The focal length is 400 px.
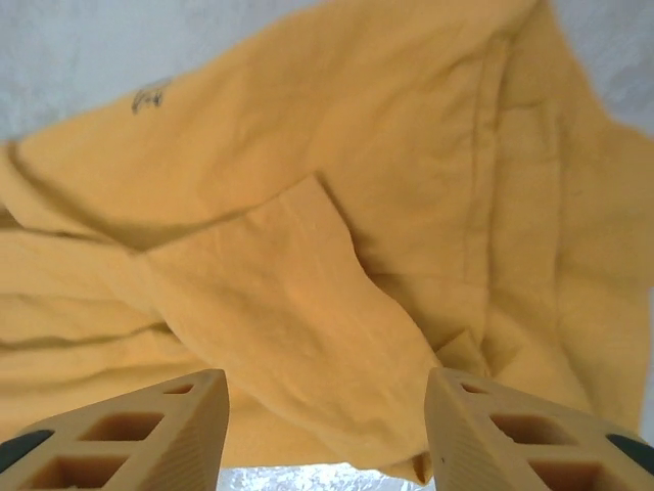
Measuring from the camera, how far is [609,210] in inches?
7.20

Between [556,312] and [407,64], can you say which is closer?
[556,312]

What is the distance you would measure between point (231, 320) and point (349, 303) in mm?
62

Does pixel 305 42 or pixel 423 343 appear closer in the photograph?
pixel 423 343

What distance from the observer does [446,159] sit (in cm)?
20.5

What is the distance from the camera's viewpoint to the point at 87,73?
281 mm

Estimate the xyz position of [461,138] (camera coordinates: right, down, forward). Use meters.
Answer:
(0.069, -0.053, 0.204)

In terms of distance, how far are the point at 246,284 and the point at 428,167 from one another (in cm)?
11.4

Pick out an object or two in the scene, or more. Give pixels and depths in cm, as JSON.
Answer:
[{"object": "t-shirt", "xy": [307, 205], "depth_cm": 22.4}]

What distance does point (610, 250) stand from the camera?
18.2cm

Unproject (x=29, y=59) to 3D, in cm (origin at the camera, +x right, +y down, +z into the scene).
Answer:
(-22.2, -13.7, 30.0)

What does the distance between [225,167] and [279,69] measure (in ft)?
0.216

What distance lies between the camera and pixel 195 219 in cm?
24.6

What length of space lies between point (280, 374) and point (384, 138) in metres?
0.133

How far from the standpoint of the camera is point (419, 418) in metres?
0.178

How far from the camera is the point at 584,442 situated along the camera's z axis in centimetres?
6.2

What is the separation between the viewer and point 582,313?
0.184 meters

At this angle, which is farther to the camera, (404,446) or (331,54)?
(331,54)
